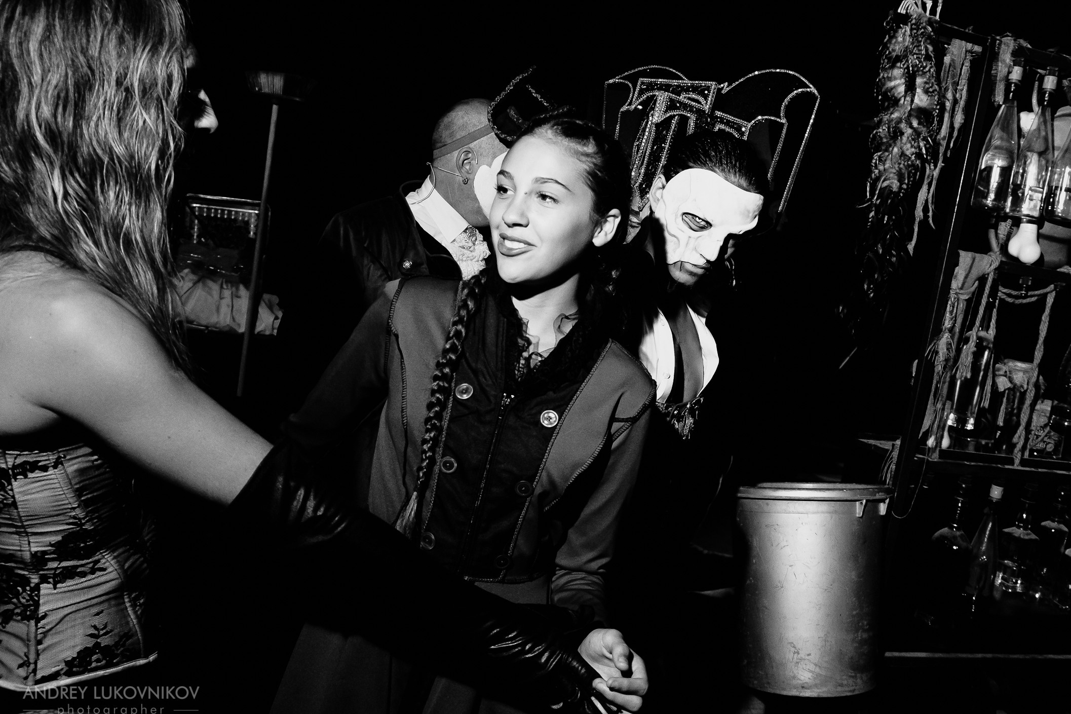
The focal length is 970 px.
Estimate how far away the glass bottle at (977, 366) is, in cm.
209.1
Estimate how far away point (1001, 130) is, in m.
2.02
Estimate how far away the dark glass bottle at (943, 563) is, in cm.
213.9
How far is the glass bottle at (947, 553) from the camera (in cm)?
213.9
